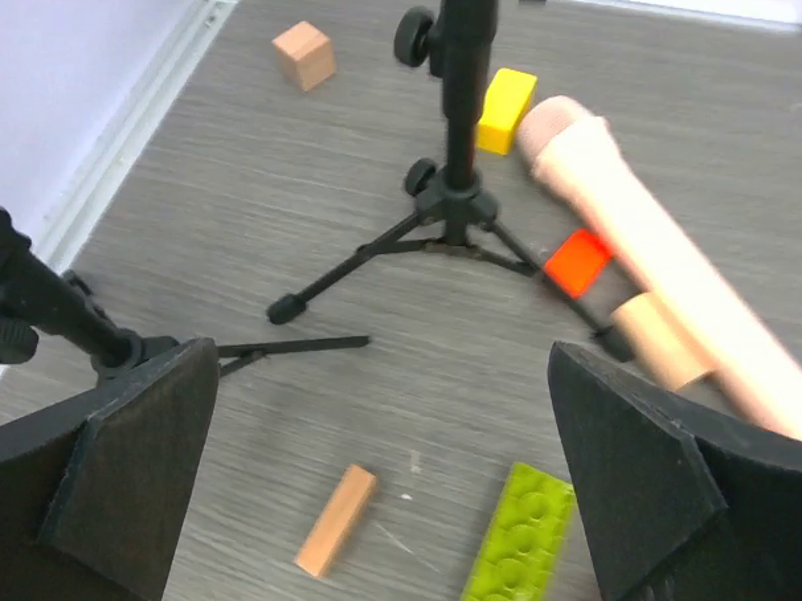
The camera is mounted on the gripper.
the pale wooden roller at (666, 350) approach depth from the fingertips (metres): 0.078
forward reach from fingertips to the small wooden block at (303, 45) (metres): 0.300
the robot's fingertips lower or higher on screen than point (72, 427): higher
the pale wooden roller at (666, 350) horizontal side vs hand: right
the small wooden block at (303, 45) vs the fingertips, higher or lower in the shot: higher
